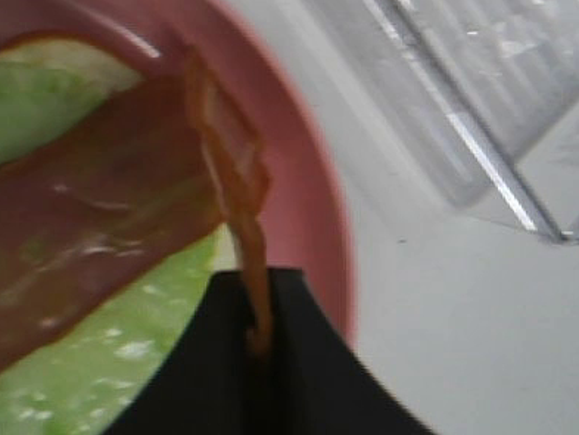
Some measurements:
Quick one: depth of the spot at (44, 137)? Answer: From the viewpoint of this photo, the spot at (44, 137) is 184 millimeters away.
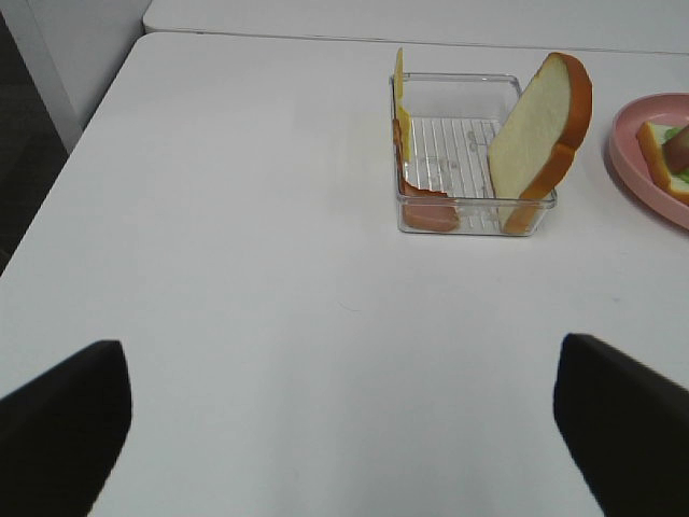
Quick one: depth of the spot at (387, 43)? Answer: From the viewpoint of this photo, the spot at (387, 43) is 690 millimeters away.
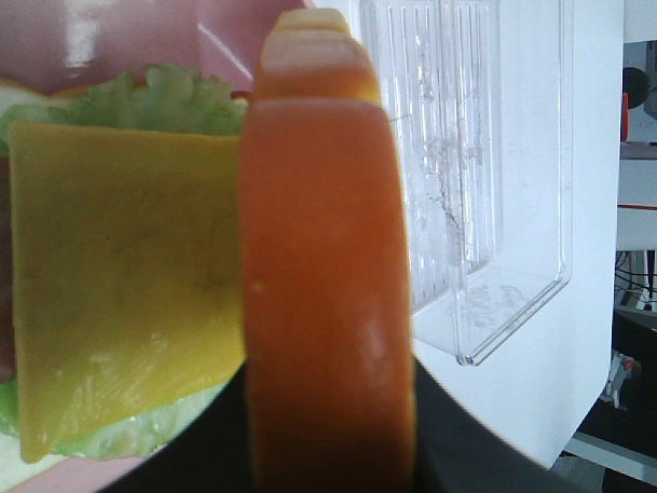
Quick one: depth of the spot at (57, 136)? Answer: From the viewpoint of this photo, the spot at (57, 136) is 127 millimeters away.
